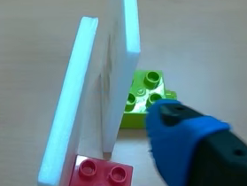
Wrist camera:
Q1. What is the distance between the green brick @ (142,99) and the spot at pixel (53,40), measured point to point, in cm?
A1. Approximately 9.0 cm.

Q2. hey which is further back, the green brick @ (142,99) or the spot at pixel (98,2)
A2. The spot at pixel (98,2).

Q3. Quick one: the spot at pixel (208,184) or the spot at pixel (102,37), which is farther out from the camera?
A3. The spot at pixel (102,37).

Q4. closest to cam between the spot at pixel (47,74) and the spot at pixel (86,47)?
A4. The spot at pixel (86,47).

